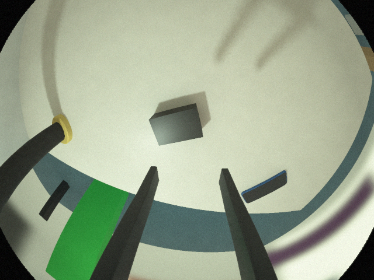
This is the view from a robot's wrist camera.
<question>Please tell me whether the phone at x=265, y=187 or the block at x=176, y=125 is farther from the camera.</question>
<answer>The phone.</answer>
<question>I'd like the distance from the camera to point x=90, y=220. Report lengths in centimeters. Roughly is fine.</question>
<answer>85 centimeters.</answer>
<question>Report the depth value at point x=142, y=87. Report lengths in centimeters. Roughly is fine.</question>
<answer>20 centimeters.</answer>
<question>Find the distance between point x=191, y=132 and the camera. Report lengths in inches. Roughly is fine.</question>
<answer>8 inches.</answer>
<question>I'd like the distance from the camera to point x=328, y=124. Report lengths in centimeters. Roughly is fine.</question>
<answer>20 centimeters.</answer>
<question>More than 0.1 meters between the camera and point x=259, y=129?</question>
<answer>Yes.</answer>
